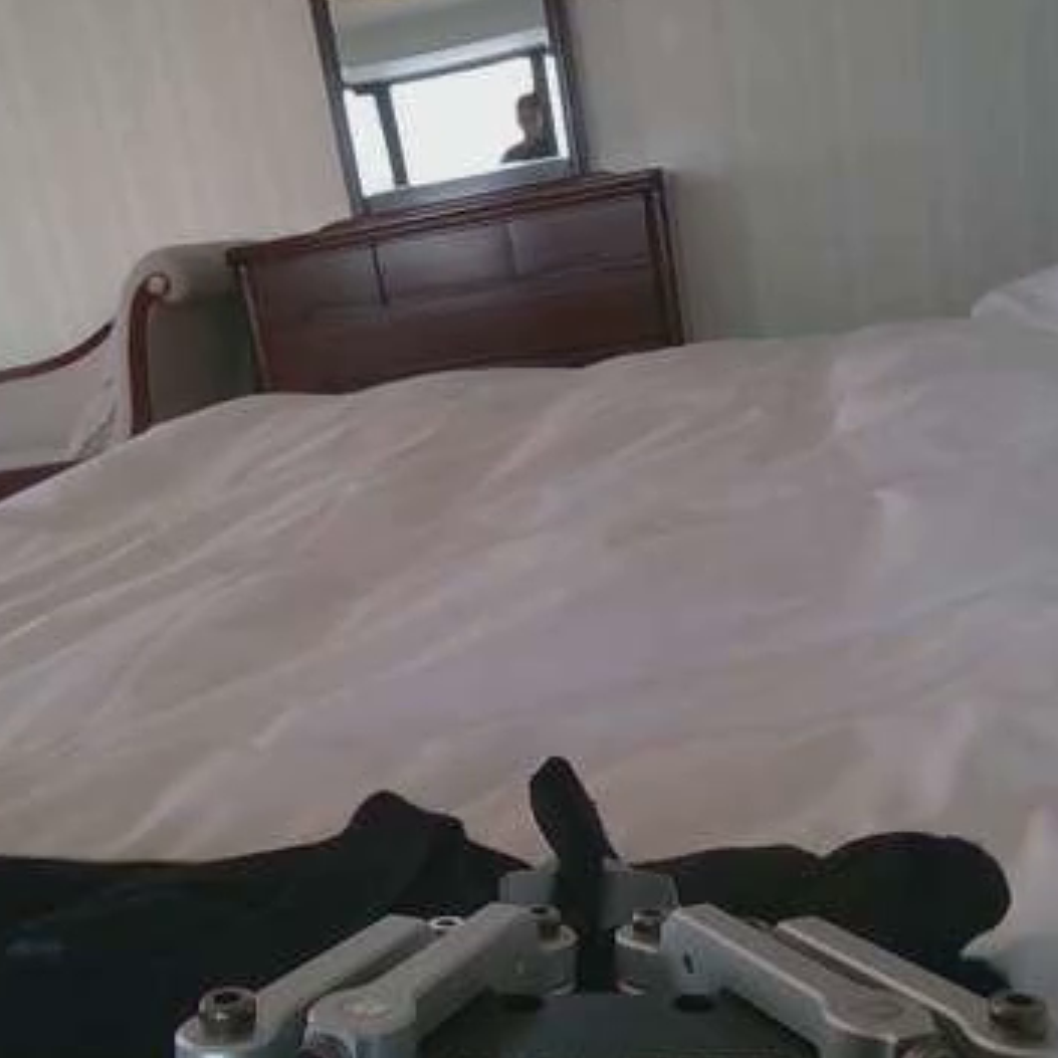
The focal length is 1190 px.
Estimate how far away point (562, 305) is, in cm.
301.8
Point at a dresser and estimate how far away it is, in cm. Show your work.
Location: (553, 272)
Endpoints: (252, 330), (671, 254)
Size in pixels = sqrt((671 - 252)^2 + (330 - 254)^2) = 426 px
True size: about 112.9 cm
Distance = focal length * true size / size in pixels = 1190 * 112.9 / 426 = 315.4 cm
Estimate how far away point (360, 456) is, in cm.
108.0
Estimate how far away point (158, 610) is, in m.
0.701
